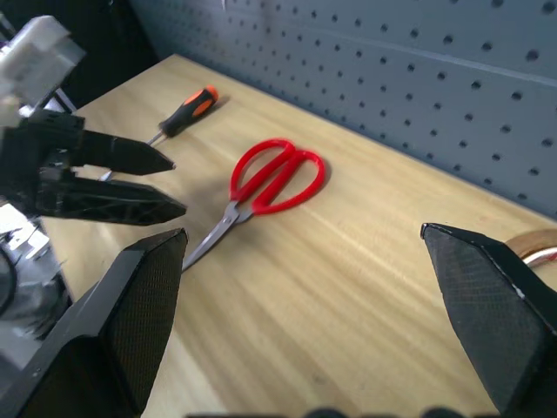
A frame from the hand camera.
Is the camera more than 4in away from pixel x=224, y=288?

Yes.

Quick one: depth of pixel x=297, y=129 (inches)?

14.2

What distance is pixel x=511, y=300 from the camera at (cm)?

6.6

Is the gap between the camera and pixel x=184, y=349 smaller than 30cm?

Yes.

